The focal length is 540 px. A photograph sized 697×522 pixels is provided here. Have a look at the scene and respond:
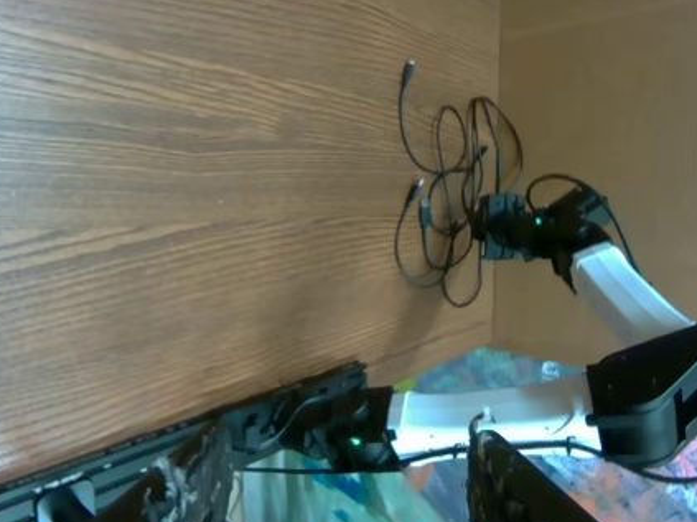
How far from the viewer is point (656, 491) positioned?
90.3 cm

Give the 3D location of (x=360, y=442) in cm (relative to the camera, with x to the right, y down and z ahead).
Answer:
(1.2, 18.2, 53.6)

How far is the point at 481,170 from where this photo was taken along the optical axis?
0.979 m

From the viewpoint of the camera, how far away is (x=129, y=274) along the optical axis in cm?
50.7

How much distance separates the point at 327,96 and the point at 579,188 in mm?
376

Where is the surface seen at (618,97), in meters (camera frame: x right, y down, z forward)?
(0.445, -0.269, 0.869)

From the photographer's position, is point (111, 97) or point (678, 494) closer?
point (111, 97)

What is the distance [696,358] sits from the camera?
1.483 ft

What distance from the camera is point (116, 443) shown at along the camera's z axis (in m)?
0.509

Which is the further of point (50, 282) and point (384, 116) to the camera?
point (384, 116)

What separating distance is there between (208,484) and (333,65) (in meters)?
0.664

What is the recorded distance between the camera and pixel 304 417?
56.6 centimetres

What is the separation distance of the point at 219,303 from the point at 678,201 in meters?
0.716

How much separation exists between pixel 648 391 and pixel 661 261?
49.1cm

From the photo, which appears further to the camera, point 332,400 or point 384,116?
point 384,116

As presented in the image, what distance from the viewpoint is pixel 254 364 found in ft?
2.056

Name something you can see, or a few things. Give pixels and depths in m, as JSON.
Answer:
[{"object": "brown cardboard wall", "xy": [622, 79], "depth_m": 0.863}]

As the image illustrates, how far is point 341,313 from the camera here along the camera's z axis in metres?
0.728
